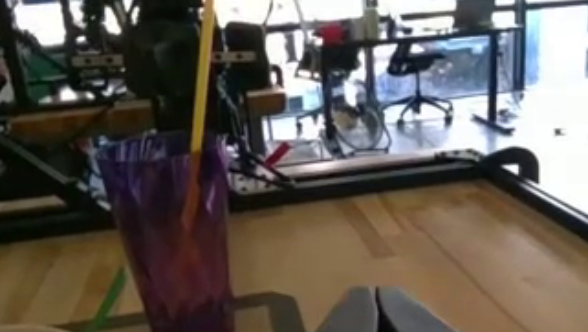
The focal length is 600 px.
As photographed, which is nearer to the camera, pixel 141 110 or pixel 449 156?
pixel 449 156

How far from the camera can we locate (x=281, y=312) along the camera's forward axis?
492mm

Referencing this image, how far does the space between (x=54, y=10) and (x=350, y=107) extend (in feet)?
7.50

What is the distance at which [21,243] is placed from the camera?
2.387ft

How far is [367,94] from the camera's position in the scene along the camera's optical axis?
4577 mm

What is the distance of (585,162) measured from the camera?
11.542ft

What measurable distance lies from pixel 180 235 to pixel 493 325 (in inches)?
9.51

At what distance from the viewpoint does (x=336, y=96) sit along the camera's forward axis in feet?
14.62

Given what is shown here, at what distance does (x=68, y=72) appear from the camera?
574mm

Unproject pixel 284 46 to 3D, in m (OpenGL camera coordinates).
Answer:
(-0.061, 0.897, -4.635)

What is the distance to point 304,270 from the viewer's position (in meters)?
0.57

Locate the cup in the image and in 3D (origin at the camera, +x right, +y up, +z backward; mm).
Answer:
[171,248], at (-83, -56, -406)

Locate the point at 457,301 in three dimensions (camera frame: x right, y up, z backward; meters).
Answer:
(0.135, -0.112, -0.477)

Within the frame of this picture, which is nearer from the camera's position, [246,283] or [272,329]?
[272,329]

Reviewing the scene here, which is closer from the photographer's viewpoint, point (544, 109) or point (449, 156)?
point (449, 156)

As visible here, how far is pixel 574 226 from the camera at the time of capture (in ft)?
1.94

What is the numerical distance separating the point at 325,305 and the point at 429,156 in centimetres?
41.1

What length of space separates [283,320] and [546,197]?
0.36 meters
